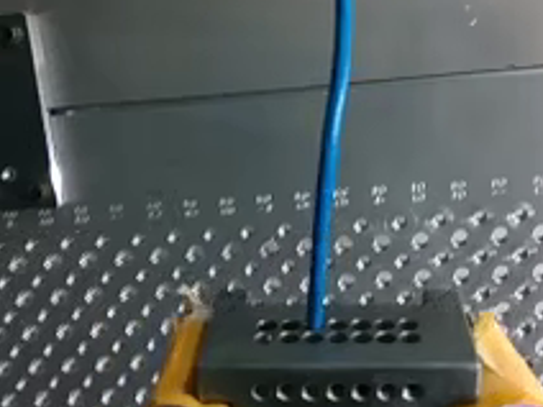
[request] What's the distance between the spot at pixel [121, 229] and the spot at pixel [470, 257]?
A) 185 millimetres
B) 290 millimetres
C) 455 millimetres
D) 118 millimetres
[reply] A)
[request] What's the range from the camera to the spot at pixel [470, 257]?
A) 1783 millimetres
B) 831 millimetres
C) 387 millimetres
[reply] C)
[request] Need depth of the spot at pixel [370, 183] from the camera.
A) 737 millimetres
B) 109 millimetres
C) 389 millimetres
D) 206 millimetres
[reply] C)
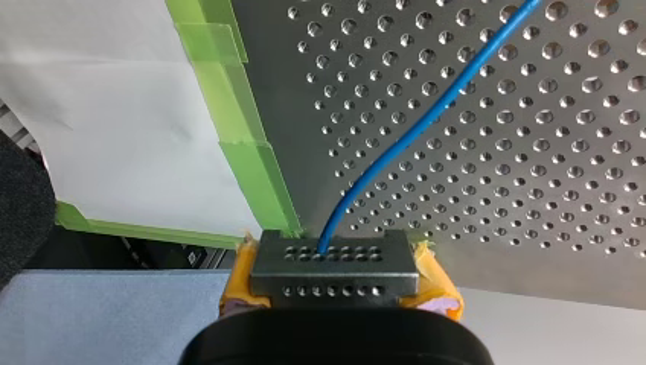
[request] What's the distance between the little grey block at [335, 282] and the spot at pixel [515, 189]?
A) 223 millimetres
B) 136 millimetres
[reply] A)
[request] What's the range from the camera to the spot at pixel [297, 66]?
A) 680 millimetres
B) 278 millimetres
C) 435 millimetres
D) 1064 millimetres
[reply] B)
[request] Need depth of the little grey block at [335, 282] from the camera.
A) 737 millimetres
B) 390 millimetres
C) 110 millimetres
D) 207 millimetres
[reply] C)
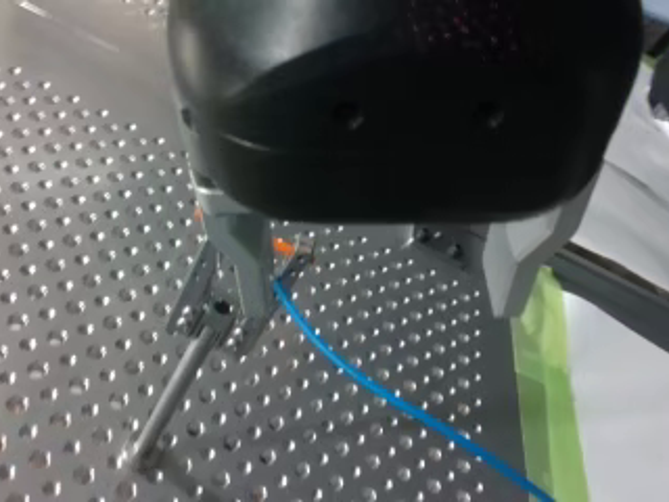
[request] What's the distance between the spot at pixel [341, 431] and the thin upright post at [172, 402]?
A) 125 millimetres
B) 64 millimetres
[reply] A)
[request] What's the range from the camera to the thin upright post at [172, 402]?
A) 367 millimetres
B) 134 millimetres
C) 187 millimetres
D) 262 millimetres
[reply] D)
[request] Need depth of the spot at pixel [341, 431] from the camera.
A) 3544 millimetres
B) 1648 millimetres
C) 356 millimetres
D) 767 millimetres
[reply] C)
